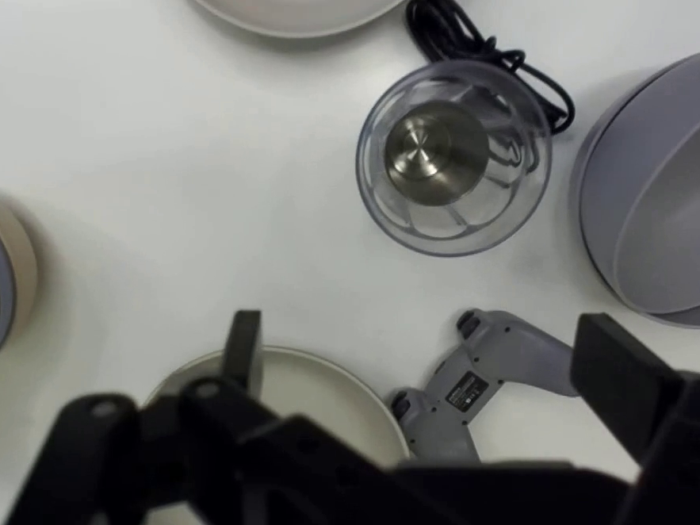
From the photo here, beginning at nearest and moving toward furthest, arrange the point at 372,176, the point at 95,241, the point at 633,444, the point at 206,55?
the point at 633,444 < the point at 372,176 < the point at 206,55 < the point at 95,241

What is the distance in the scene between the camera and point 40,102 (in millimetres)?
424

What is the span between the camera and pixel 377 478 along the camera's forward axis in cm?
8.5

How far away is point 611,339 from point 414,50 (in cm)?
31.3

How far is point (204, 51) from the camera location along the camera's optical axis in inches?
16.25

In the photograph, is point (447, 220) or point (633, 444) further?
point (447, 220)

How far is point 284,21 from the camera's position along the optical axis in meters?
0.382

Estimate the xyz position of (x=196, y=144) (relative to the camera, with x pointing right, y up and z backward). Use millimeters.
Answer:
(-115, 88, -429)

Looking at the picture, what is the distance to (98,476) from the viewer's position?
0.088 metres

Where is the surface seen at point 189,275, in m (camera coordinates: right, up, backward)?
(-0.127, -0.010, -0.453)

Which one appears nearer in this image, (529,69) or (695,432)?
(695,432)

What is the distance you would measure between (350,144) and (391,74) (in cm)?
5.6

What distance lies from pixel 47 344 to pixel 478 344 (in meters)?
0.347

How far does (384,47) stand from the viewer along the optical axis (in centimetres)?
41.0

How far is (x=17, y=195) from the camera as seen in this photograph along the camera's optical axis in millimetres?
440

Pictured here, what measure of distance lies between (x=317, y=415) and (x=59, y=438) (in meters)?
0.387

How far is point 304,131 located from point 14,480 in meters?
0.400

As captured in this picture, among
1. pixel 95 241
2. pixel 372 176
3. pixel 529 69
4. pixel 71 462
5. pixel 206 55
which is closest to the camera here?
pixel 71 462

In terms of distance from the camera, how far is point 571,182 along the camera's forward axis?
0.411 metres

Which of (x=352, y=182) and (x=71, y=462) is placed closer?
(x=71, y=462)

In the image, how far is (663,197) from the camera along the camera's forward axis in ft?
1.365

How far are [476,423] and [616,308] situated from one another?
0.461 ft

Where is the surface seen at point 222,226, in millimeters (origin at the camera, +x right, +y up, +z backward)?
(-99, 28, -443)
